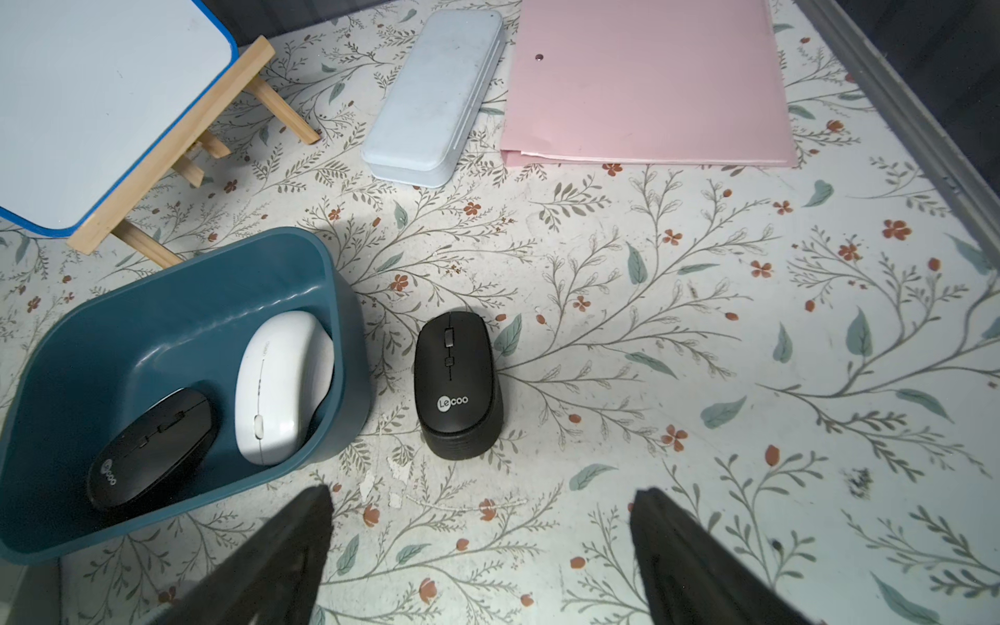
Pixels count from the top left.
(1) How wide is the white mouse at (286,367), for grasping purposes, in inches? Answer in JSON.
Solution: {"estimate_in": 2.5}
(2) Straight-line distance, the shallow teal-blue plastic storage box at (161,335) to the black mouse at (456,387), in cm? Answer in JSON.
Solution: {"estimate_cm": 28.2}
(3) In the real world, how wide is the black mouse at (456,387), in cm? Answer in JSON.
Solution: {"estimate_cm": 5.8}
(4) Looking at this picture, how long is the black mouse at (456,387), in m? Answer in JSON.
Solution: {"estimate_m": 0.097}
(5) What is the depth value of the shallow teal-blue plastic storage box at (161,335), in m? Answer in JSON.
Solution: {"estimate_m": 0.313}
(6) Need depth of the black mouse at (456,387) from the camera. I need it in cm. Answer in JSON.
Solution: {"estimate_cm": 23.3}
